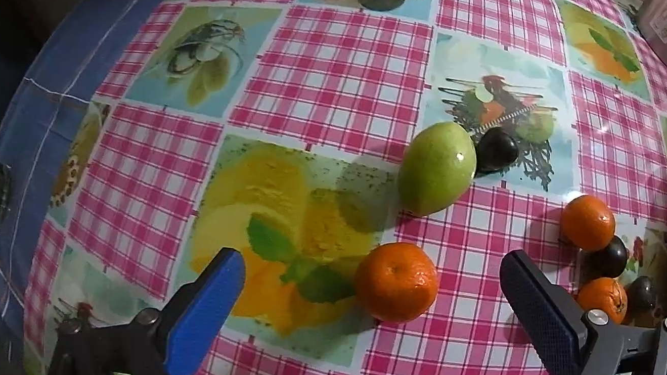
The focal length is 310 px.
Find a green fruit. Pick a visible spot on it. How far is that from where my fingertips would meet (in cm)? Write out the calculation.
Where the fingertips would meet: at (369, 239), depth: about 13.1 cm
Green fruit: at (439, 162), depth: about 15.1 cm
Ahead = object depth - fingertip depth = 15.1 - 13.1 = 2.0 cm
Right of the fingertips: about 3.4 cm
Down from the fingertips: about -3.3 cm
Total distance = sqrt(ahead^2 + right^2 + down^2) = sqrt(2.0^2 + 3.4^2 + (-3.3)^2) = 5.1 cm
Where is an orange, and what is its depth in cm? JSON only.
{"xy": [397, 279], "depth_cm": 12.9}
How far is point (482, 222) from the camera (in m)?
0.173
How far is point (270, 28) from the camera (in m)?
0.232
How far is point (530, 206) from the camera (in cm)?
17.7
